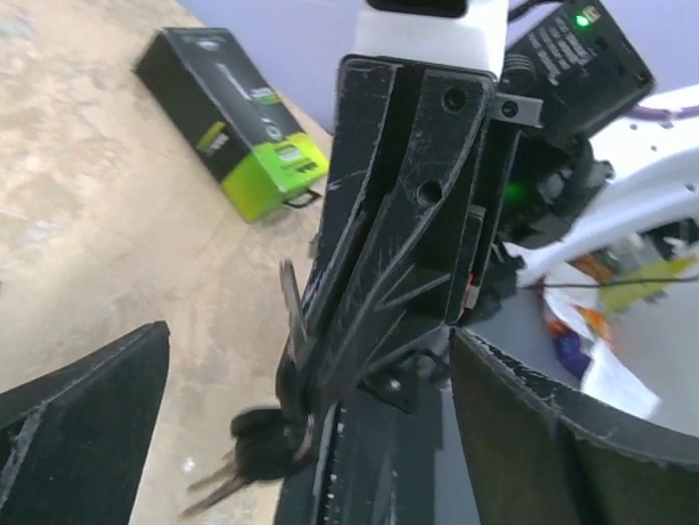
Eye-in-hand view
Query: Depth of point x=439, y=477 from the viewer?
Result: 47.5 centimeters
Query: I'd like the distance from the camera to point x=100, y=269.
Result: 35.1 centimeters
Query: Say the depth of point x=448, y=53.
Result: 19.5 centimeters
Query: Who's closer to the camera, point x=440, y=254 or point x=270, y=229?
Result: Point x=440, y=254
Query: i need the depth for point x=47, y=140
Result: 37.1 centimeters
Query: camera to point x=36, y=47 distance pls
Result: 40.7 centimeters
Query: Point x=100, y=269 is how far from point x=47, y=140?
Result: 10.9 centimeters
